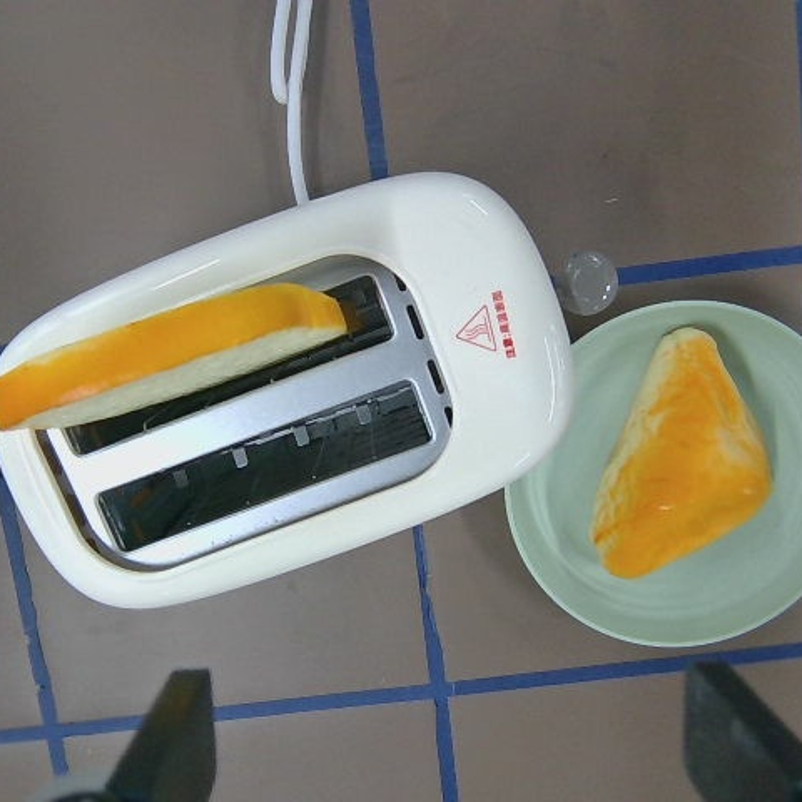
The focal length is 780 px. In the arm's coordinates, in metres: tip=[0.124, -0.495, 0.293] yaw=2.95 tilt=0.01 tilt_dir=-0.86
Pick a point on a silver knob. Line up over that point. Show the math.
Silver knob: pixel (587, 278)
Spot straight below the gripper: (422, 515)
Error right in the picture ≈ 0.066 m
Error up in the picture ≈ 0.088 m
Picture right, in the arm's axes = (cos(yaw), sin(yaw)) = (cos(2.95), sin(2.95)) = (-0.982, 0.190)
Picture up, in the arm's axes = (-sin(yaw), cos(yaw)) = (-0.190, -0.982)
Move = error right × picture right + error up × picture up = 0.066 × (-0.982, 0.190) + 0.088 × (-0.190, -0.982) = (-0.082, -0.074) m
Target = tip + move = (0.124, -0.495) + (-0.082, -0.074) = (0.042, -0.569) m
Distance to move = √((-0.082)² + (-0.074)²) = 0.110 m
Lined up before moving (within 0.02 m)? 0.110 ≥ 0.02, so no
